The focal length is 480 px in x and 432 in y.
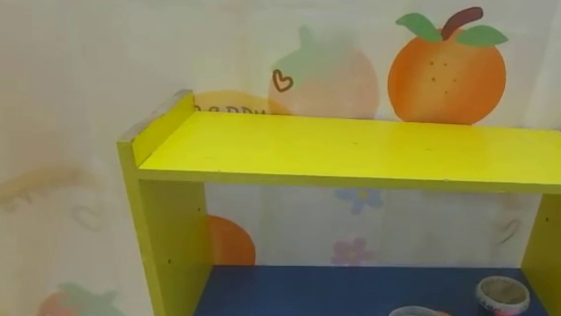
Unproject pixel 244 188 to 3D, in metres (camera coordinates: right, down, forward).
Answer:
(-0.048, 0.048, 0.694)

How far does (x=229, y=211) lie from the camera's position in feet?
2.32

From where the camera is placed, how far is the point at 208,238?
702 millimetres

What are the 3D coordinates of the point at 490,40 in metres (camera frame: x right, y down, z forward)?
(0.252, -0.161, 0.559)

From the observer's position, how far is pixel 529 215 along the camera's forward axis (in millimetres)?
664

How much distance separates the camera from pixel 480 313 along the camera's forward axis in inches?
22.66

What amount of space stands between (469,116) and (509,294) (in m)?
0.27

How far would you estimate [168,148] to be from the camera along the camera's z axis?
0.52m

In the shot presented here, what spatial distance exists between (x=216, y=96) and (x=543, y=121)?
1.417 ft

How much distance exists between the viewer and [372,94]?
0.62 m

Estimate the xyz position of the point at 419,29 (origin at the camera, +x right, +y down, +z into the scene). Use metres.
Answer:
(0.166, -0.171, 0.569)

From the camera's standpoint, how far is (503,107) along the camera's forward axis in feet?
1.97

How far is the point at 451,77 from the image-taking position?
595mm

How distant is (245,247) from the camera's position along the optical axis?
72.9cm
